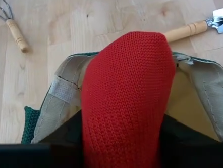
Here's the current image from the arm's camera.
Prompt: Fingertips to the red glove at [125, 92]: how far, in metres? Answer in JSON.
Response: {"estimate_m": 0.045}

